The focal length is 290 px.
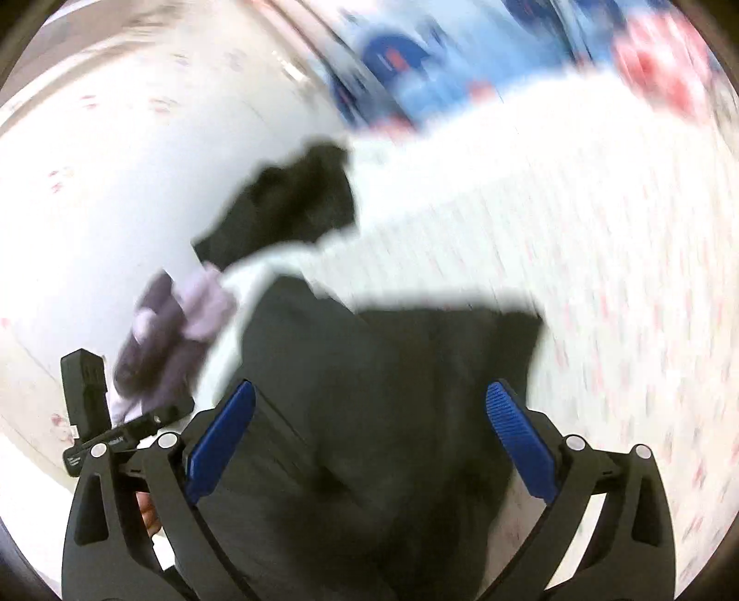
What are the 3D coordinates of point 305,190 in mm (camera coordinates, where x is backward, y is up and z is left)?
(-649, 269, 153)

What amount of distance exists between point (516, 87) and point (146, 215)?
1192 millimetres

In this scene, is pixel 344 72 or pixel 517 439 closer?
pixel 517 439

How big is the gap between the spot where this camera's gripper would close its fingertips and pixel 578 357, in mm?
222

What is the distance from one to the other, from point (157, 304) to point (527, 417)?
0.633 metres

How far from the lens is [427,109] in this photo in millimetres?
728

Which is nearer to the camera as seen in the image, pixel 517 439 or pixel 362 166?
pixel 517 439

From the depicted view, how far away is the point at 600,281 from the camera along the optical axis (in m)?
0.241

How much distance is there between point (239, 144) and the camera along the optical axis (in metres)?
0.940

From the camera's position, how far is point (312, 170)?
656mm

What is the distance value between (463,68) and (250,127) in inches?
34.33

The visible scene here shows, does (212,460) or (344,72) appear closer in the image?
(212,460)

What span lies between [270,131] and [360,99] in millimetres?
481

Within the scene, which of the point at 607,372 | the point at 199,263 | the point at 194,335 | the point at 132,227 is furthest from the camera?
the point at 199,263

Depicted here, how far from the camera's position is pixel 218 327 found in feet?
1.578

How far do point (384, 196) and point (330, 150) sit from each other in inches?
9.69

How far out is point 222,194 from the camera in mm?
889

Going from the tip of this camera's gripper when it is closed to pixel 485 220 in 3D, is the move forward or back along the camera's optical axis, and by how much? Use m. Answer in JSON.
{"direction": "forward", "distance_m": 0.319}

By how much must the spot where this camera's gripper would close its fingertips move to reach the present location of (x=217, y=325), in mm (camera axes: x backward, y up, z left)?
(-351, -11, 282)

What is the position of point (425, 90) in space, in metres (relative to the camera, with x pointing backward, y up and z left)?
(-0.686, 0.640, -0.176)

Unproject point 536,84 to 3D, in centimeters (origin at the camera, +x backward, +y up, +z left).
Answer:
(-54.5, 64.2, -50.3)

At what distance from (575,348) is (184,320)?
1.911 feet

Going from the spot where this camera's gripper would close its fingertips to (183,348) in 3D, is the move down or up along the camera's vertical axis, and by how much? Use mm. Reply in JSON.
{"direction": "down", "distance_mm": 48}

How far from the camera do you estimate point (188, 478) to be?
0.179 feet

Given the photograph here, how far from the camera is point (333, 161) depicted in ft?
2.342

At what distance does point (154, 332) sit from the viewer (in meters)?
0.429

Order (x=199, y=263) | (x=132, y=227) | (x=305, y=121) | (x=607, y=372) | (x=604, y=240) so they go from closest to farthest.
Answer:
(x=607, y=372) < (x=604, y=240) < (x=132, y=227) < (x=199, y=263) < (x=305, y=121)
